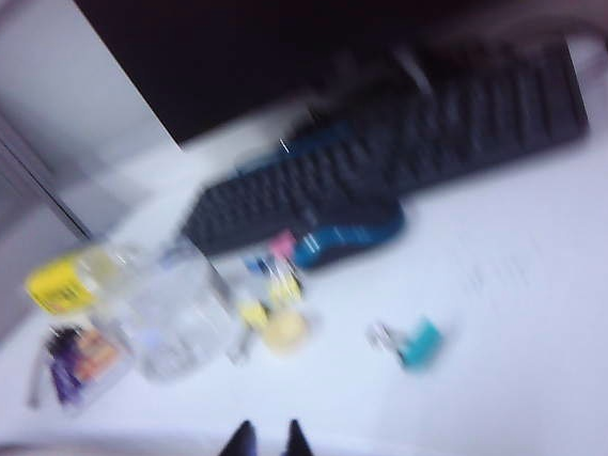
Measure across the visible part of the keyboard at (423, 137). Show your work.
True size ≈ 41.8 cm
Edges: (187, 219), (577, 85)
Size in the image = √((577 − 187)² + (219 − 85)²) = 412 px
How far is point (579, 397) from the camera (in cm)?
21.0
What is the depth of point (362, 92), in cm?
58.8
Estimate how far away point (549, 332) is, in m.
0.24
